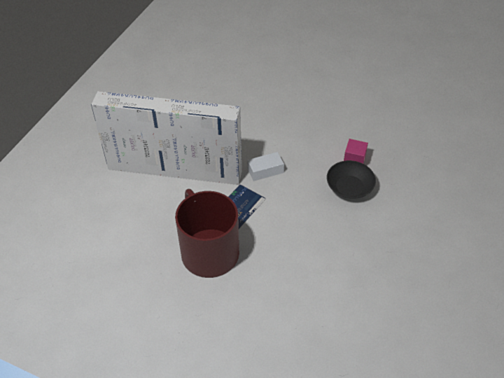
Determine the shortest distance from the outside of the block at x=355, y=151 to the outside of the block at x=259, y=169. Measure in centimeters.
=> 10.5
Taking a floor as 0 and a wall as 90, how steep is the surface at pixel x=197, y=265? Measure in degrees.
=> 90
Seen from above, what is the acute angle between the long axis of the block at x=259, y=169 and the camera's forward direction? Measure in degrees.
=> 70
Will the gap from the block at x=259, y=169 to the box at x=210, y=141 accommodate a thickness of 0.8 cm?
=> yes
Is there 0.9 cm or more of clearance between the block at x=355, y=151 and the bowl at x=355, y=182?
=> no
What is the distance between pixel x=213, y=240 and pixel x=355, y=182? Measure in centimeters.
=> 30.8
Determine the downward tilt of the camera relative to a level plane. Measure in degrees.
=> 50
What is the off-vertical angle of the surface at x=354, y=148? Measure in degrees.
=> 90
